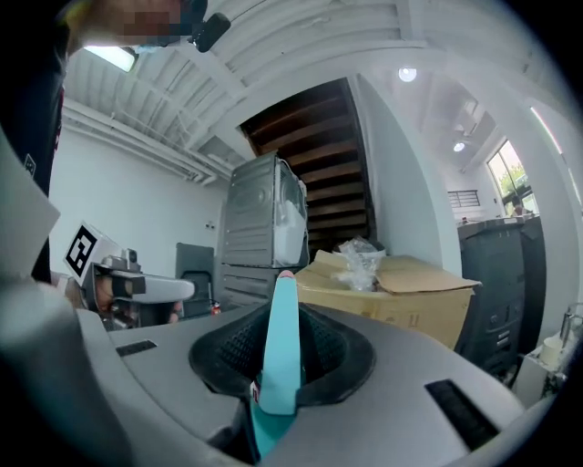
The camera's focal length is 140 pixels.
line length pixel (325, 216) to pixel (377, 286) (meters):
1.90
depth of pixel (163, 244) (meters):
1.61
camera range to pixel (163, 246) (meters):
1.60
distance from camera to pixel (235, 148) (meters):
1.60
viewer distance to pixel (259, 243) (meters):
0.84
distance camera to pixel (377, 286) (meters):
0.37
